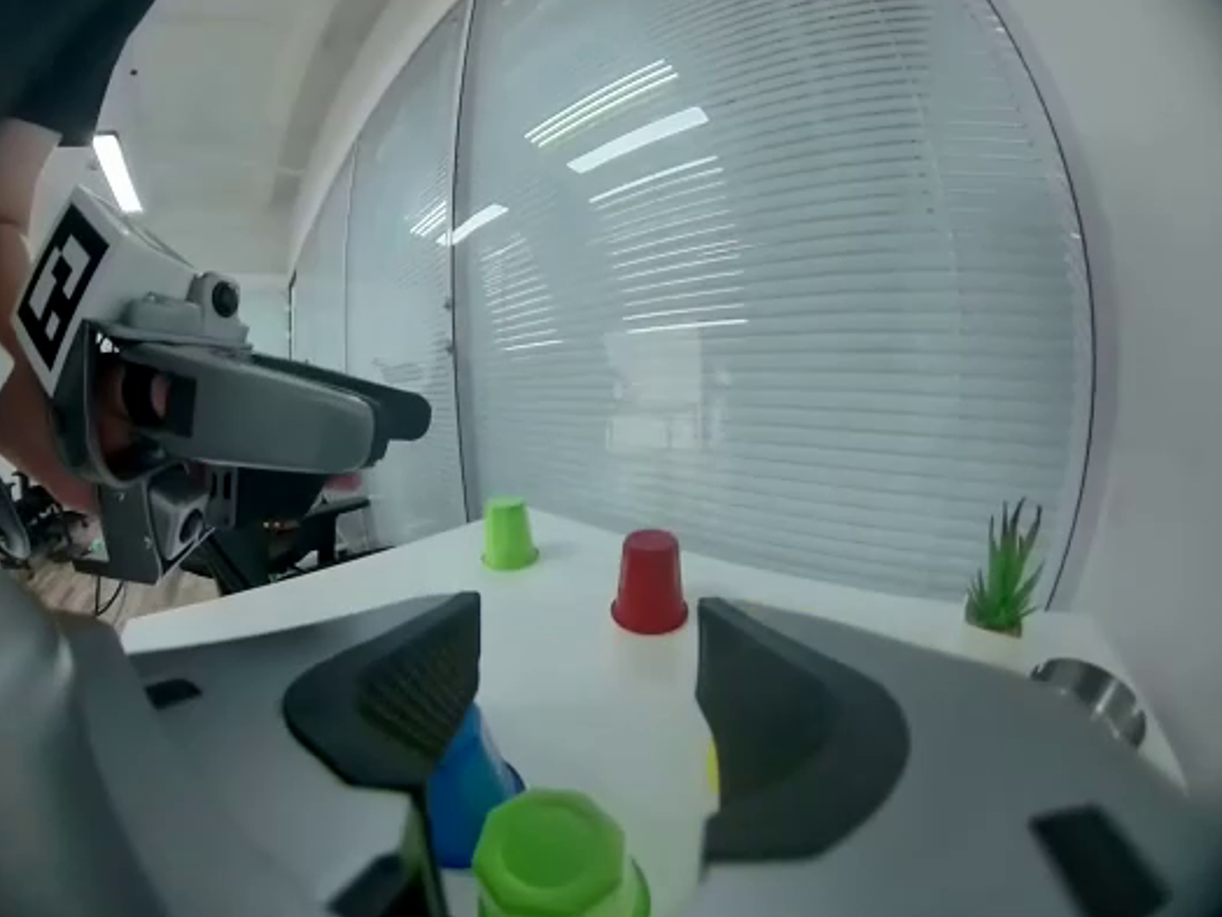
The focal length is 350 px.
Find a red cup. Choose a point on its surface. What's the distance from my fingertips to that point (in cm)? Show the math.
Where the fingertips would meet: at (560, 592), depth ≈ 10.7 cm
Red cup: at (647, 579), depth ≈ 28.6 cm
Ahead = object depth − fingertip depth = 28.6 − 10.7 = 17.9 cm
Right of the fingertips ≈ 6.2 cm
Down from the fingertips ≈ 7.8 cm
Distance = √(ahead² + right² + down²) = √(17.9² + 6.2² + 7.8²) = 20.5 cm
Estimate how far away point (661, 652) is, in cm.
25.8
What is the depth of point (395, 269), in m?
1.017
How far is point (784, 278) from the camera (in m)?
0.383
